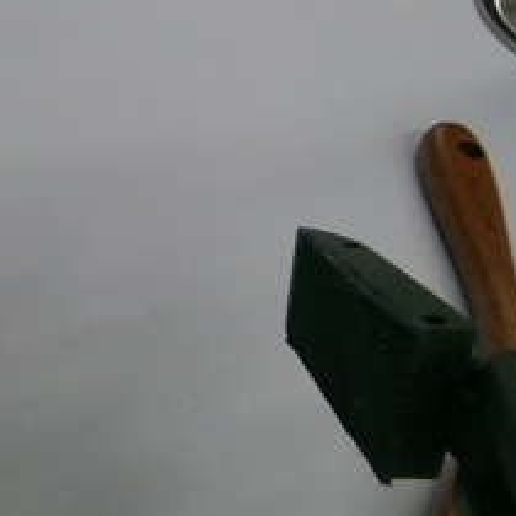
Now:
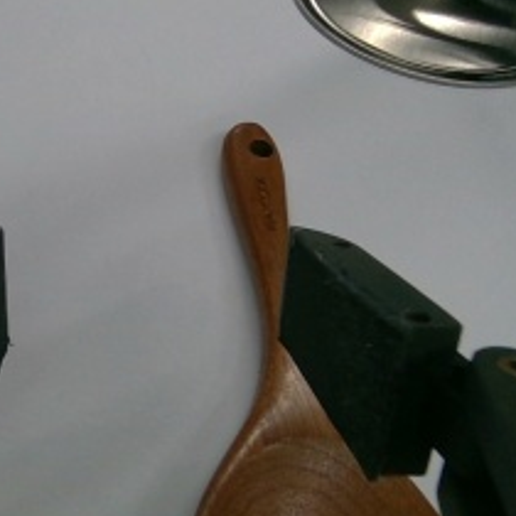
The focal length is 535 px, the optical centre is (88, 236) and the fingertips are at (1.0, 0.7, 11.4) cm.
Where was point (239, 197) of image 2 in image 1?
[450, 195]
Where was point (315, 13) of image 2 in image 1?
[506, 30]
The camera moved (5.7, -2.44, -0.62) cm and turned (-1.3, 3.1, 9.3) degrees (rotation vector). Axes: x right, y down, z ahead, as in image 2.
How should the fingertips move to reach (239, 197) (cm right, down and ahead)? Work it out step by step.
In image 1: (450, 195)
Lens distortion: small
Corrected for the turn = (450, 195) rotated by (1.3, -3.1, -9.3) degrees = (399, 130)
Parallax in x = 399 - 239 = 160 px
Pixels from centre = 399 - 88 = 311 px
Depth = (focal length · move right - pixels from centre · move ahead) / parallax = (535 · 5.7 - 311 · (-0.62)) / 160 = (3049.5 - (-192.82)) / 160 = 3242.32 / 160 = 20.3 cm
Right of the camera = (x - centre x) · depth / focal length = (239 - 88) · 20.3 / 535 = 5.7 cm
Down from the camera = (y - centre y) · depth / focal length = (197 - 236) · 20.3 / 535 = -1.5 cm
Offset = (right, down, depth) - fingertips = (5.7, -1.5, 20.3) - (1.0, 0.7, 11.4) = (4.7, -2.2, 8.9) cm
Between the fingers? no
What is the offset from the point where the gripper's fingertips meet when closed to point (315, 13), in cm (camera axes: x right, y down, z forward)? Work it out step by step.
In image 1: (506, 30)
Lens distortion: small
Corrected for the turn = (506, 30) rotated by (1.3, -3.1, -9.3) degrees = (427, -37)
Parallax in x = 427 - 315 = 112 px
Pixels from centre = 427 - 88 = 339 px
Depth = (focal length · move right - pixels from centre · move ahead) / parallax = (535 · 5.7 - 339 · (-0.62)) / 112 = (3049.5 - (-210.18)) / 112 = 3259.68 / 112 = 29.1 cm
Right of the camera = (x - centre x) · depth / focal length = (315 - 88) · 29.1 / 535 = 12.3 cm
Down from the camera = (y - centre y) · depth / focal length = (13 - 236) · 29.1 / 535 = -12.1 cm
Offset = (right, down, depth) - fingertips = (12.3, -12.1, 29.1) - (1.0, 0.7, 11.4) = (11.3, -12.8, 17.7) cm
Between the fingers? no
